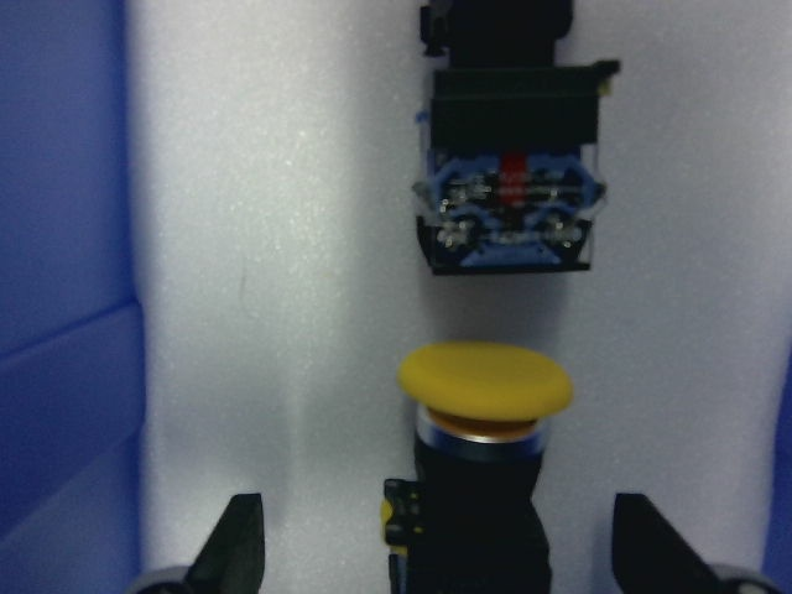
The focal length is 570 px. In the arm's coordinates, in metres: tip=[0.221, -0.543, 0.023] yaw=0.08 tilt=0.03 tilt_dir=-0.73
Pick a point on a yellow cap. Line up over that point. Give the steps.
Yellow cap: pixel (468, 380)
Where the gripper would land: (443, 505)
Gap right in the picture ≈ 0.004 m
Gap up in the picture ≈ 0.044 m
Picture right, in the arm's axes = (cos(yaw), sin(yaw)) = (cos(0.08), sin(0.08)) = (0.997, 0.080)
Picture up, in the arm's axes = (-sin(yaw), cos(yaw)) = (-0.080, 0.997)
Move = gap right × picture right + gap up × picture up = 0.004 × (0.997, 0.080) + 0.044 × (-0.080, 0.997) = (0.000, 0.044) m
Target = tip + move = (0.221, -0.543) + (0.000, 0.044) = (0.221, -0.499) m
Distance to move = √(0.000² + 0.044²) = 0.044 m
Lined up already (within 0.02 m)? 0.044 ≥ 0.02, so no
